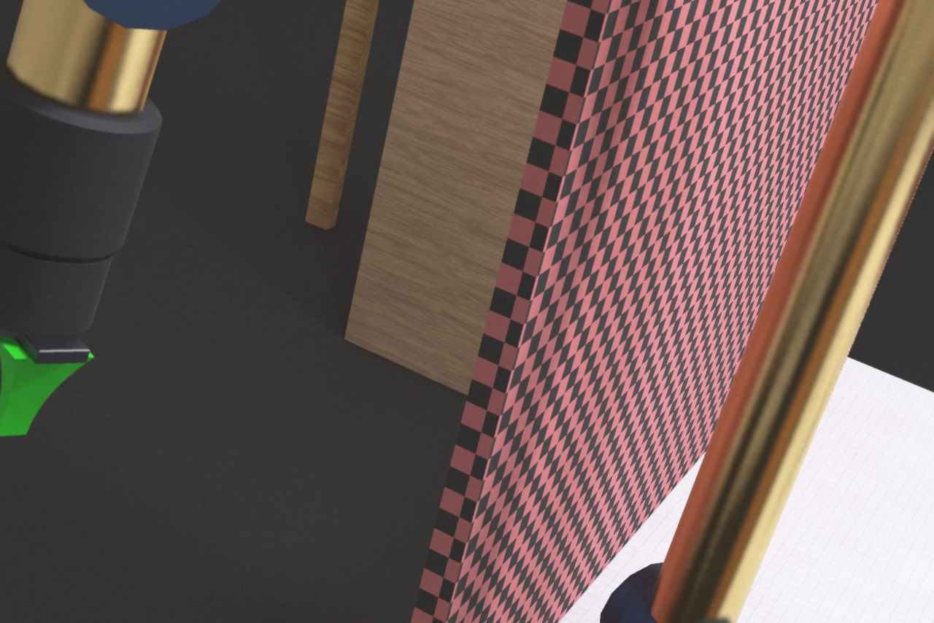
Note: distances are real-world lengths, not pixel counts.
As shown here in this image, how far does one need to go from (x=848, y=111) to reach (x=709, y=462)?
209mm

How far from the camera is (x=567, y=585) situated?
1120 millimetres

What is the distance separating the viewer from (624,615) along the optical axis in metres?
0.93

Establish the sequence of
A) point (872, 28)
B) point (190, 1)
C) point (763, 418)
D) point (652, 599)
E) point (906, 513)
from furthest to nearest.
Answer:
point (906, 513), point (652, 599), point (763, 418), point (872, 28), point (190, 1)

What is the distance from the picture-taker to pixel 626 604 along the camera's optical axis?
3.042 ft

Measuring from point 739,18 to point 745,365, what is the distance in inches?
8.65

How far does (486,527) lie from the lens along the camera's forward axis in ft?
2.89

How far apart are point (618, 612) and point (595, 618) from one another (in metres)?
0.23

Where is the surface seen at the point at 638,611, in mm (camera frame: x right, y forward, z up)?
(99, 920, -174)

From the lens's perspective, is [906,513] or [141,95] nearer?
[141,95]

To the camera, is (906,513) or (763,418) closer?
(763,418)

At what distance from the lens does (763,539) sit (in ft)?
2.87

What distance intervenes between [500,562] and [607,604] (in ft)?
0.22

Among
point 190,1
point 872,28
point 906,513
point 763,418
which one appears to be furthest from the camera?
point 906,513

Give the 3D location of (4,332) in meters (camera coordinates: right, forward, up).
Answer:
(-0.758, 2.603, -0.034)

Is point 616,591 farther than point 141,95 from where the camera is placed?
Yes

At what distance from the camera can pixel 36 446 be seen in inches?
92.09

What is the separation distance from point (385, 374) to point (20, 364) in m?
2.17

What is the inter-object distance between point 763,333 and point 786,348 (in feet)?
0.05

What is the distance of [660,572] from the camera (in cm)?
91.4

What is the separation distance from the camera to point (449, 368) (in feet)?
8.99

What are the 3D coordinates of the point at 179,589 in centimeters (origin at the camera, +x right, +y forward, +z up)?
(-38.3, 212.1, -37.1)

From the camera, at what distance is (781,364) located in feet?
2.71
